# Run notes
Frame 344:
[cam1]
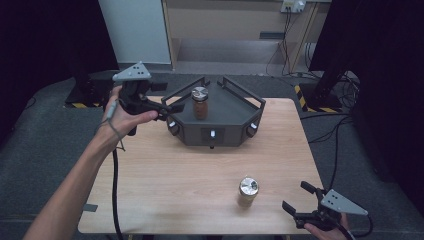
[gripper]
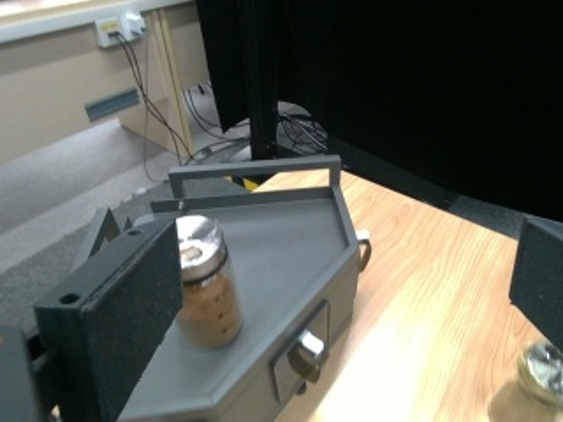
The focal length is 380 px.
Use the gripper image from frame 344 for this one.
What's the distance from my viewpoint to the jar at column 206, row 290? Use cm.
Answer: 34.0 cm.
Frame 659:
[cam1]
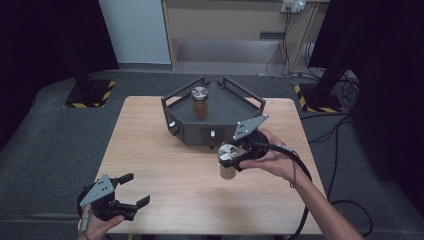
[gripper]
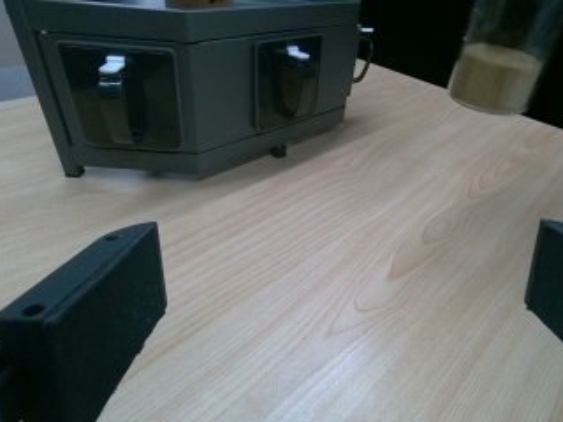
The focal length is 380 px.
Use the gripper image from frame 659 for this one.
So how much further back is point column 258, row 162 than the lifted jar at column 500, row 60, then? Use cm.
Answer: 17.8 cm.
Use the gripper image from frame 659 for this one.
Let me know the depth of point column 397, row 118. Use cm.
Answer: 62.9 cm.
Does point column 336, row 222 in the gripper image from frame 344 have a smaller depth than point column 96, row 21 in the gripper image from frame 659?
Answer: No.
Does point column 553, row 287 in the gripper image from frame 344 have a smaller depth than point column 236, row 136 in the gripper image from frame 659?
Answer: Yes.
